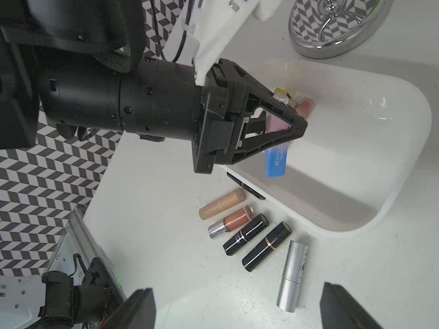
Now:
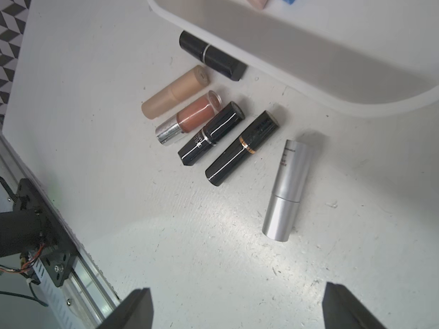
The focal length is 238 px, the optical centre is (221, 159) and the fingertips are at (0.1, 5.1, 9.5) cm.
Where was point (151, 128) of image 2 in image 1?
[203, 226]
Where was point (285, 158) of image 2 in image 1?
[289, 252]
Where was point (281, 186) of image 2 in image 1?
[288, 271]
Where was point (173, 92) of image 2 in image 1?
[221, 204]
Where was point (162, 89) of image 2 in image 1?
[214, 201]
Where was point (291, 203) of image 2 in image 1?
[295, 284]
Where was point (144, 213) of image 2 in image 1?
[193, 291]
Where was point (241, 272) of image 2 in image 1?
out of view
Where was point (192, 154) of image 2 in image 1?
[232, 248]
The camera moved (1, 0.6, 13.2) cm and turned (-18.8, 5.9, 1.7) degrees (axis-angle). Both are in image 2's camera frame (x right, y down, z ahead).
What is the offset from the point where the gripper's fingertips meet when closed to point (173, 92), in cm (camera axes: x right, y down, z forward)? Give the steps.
Match in image 1: (221, 204)
Lens distortion: small, but non-square pixels can throw off triangulation
Estimated depth ≈ 24.8 cm
Right of the camera ≈ -5.0 cm
Down from the camera ≈ -6.6 cm
From the fingertips = (right, down, depth) − fingertips = (-5.0, -6.6, 24.8) − (0.1, 5.1, 9.5) = (-5.1, -11.7, 15.3) cm
Would closing now pinch that exact spot? no
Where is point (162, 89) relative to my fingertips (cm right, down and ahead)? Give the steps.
Match in image 1: (214, 201)
Lens distortion: small, but non-square pixels can throw off triangulation
Estimated depth ≈ 25.9 cm
Right of the camera ≈ -6.4 cm
Down from the camera ≈ -7.2 cm
From the fingertips = (right, down, depth) − fingertips = (-6.4, -7.2, 25.9) − (0.1, 5.1, 9.5) = (-6.5, -12.3, 16.4) cm
Would closing now pinch that exact spot? no
